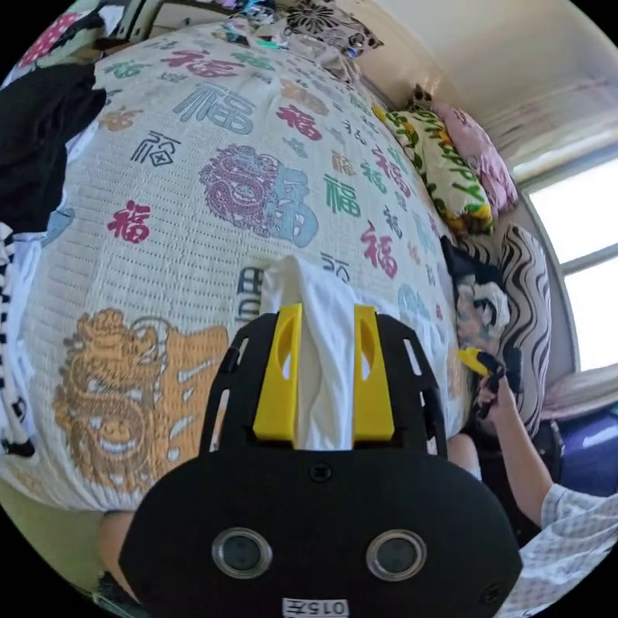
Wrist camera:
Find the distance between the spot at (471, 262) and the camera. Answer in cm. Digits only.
76.4
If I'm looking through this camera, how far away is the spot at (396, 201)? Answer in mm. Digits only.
557
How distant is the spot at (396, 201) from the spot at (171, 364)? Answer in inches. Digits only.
25.5
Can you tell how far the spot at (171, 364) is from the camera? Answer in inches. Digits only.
7.1
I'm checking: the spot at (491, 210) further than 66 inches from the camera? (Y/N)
N
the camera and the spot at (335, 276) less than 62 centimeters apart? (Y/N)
Y
